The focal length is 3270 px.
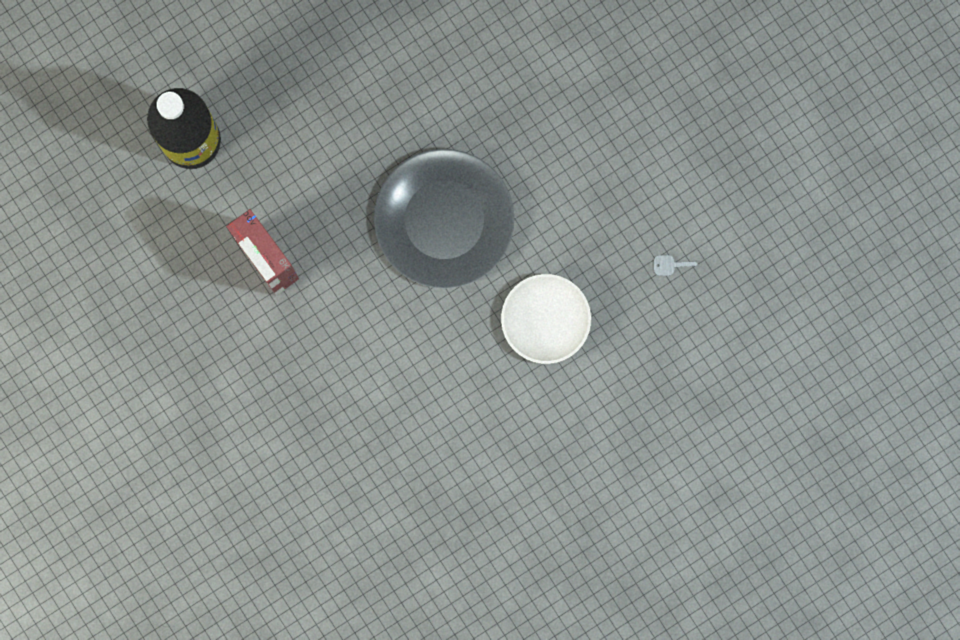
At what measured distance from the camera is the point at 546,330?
13.603ft

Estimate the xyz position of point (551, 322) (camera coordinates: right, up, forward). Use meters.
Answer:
(0.091, -0.003, 4.147)

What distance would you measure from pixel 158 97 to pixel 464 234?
0.44 metres

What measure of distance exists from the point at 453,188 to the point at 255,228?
0.30 m

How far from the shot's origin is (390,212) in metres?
4.15

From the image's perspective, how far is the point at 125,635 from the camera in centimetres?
411.6

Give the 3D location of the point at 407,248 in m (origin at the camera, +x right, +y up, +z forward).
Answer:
(-0.092, 0.091, 4.150)

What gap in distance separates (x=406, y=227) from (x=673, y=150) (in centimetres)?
35.5

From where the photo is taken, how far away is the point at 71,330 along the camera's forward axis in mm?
4148

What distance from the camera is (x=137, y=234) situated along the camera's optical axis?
415.9cm

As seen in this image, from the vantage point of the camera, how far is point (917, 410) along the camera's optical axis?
414.3 centimetres

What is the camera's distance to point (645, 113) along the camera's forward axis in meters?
4.17

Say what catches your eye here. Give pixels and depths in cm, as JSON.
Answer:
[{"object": "bottle", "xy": [184, 128], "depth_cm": 394.3}, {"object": "box", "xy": [263, 252], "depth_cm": 397.8}]

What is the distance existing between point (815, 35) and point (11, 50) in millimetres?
1029

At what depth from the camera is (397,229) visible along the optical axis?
4.15 m
